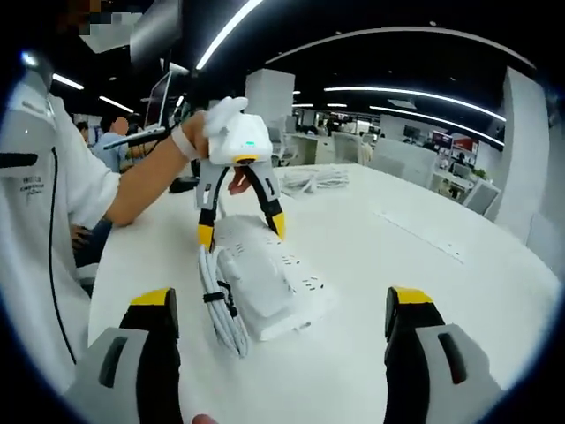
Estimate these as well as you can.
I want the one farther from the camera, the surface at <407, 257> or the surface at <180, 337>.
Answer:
surface at <407, 257>
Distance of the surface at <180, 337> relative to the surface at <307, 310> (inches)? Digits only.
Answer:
5.2
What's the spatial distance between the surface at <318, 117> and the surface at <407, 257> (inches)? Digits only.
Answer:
212.8
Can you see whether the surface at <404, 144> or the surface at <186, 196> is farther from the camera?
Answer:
surface at <404, 144>
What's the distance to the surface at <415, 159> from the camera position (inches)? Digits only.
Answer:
34.7
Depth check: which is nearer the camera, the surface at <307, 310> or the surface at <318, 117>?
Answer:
surface at <307, 310>
